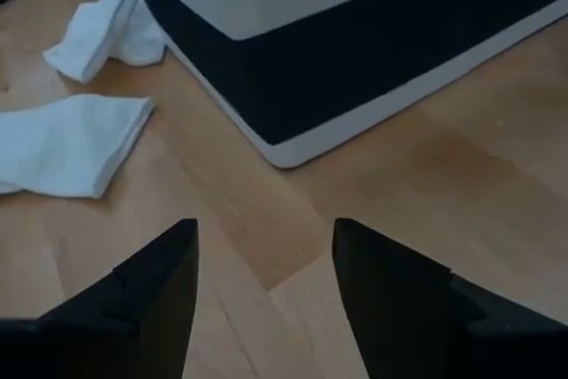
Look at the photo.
Along the tool axis, the white clothes at (23,148) sits beyond the tool tip by 19.0cm.
To center on the white clothes at (23,148), the arm must translate left.
